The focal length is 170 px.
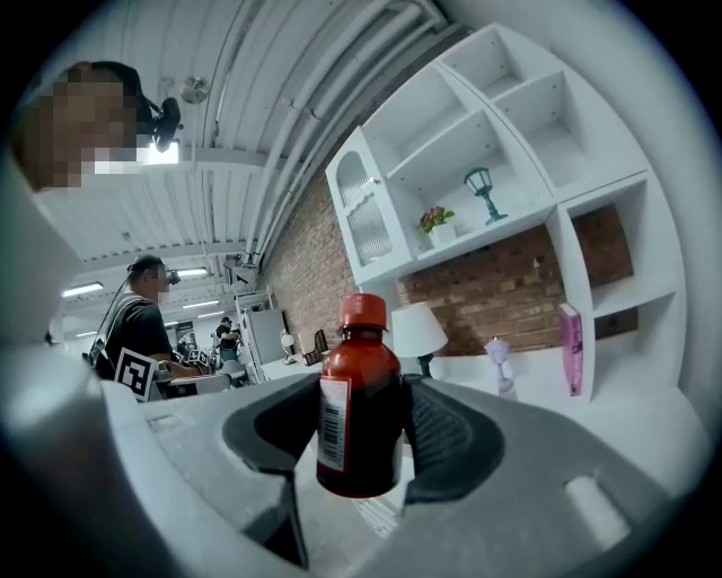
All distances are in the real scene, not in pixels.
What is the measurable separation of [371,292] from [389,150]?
68.0 centimetres

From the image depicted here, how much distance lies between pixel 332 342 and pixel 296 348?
113.1cm

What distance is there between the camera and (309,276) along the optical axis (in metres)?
1.747

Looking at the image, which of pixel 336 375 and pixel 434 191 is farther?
pixel 434 191

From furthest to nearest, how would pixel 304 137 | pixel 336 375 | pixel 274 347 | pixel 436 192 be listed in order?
pixel 274 347
pixel 304 137
pixel 436 192
pixel 336 375

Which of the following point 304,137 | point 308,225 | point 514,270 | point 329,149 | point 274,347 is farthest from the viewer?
point 274,347

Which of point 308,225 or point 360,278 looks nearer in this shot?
point 360,278

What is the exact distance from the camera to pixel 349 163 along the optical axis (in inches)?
26.18

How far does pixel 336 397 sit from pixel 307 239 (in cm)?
179.3

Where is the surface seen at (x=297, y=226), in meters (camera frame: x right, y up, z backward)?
(-0.752, 0.714, -1.841)

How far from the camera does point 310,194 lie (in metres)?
1.561

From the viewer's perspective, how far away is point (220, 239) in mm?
2426

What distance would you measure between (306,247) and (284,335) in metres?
0.972

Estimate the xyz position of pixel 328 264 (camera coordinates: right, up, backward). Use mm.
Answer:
(-287, 200, -1449)

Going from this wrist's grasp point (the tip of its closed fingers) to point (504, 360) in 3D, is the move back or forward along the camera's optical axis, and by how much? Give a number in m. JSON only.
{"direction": "forward", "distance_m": 0.324}

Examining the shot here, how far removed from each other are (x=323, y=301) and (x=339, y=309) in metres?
0.254

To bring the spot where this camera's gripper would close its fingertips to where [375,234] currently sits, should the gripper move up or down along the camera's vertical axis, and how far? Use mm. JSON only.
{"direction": "up", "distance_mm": 254}

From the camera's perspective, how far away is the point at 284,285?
238.0 centimetres

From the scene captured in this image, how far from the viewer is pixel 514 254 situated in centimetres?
51.3

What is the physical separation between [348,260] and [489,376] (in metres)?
1.094

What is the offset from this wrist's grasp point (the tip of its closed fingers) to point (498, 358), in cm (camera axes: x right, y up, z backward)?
(44.6, -17.5, -33.1)

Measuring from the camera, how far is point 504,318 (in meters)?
0.567

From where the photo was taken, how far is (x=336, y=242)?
1.325 meters

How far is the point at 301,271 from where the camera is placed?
188.0cm

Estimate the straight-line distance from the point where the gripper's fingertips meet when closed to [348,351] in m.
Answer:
0.019

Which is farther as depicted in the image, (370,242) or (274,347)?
(274,347)

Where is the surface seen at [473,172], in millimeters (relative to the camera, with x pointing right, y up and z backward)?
(307, 319, -365)
